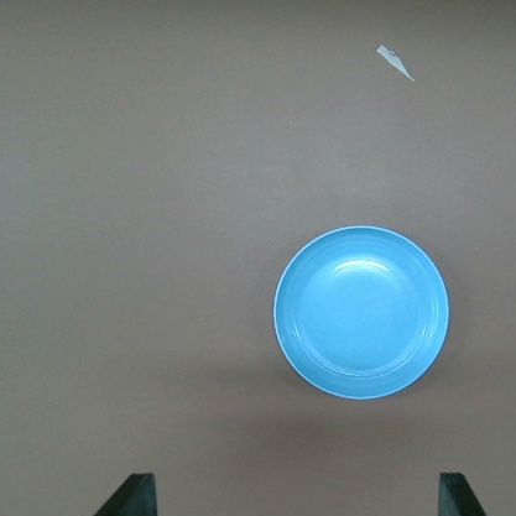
**how far to strafe and how far to raise or lower to aim at the blue plate at (363, 303)
Give it in cm.**
4.9cm right, then 2.6cm up

**Forward gap along the approach axis between gripper tips and the blue plate at (363, 303) (cm)?**
39.8cm

